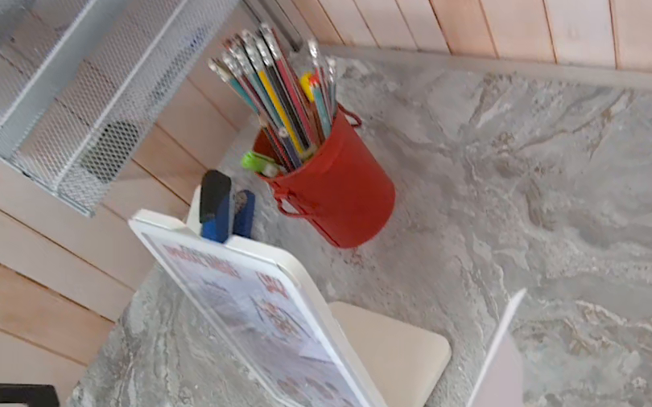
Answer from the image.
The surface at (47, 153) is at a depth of 628 millimeters.
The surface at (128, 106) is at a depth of 658 millimeters.
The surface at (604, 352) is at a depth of 360 millimeters.
